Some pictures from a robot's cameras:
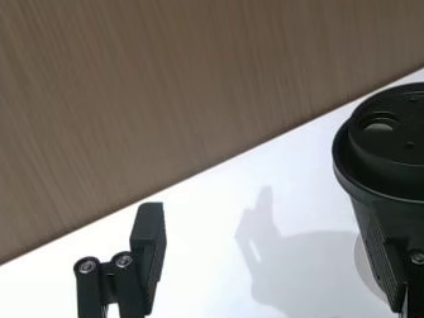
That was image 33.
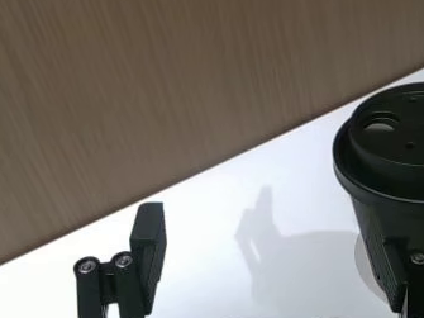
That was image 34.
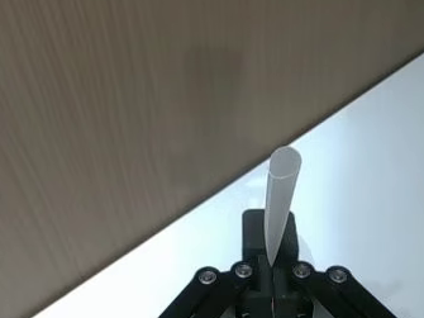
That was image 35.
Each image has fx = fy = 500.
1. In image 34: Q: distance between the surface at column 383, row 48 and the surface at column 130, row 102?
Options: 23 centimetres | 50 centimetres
23 centimetres
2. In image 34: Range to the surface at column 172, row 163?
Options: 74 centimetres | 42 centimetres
42 centimetres
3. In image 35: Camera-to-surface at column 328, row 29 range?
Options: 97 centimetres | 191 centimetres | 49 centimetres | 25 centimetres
49 centimetres
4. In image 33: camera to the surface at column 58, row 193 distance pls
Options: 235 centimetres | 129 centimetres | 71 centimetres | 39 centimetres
39 centimetres
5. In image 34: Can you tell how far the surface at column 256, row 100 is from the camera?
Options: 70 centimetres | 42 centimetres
42 centimetres
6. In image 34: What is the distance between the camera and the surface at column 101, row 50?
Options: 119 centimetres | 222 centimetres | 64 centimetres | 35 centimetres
35 centimetres
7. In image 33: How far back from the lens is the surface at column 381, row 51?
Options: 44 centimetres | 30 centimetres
44 centimetres
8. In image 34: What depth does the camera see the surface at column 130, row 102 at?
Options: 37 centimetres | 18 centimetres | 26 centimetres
37 centimetres
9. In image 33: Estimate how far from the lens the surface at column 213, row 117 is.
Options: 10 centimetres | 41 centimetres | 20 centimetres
41 centimetres
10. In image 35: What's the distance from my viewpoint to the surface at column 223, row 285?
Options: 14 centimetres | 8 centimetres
14 centimetres
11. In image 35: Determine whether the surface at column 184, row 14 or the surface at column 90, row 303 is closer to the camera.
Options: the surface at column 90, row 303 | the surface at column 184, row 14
the surface at column 184, row 14
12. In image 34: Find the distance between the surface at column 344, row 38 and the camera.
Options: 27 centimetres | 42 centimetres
42 centimetres
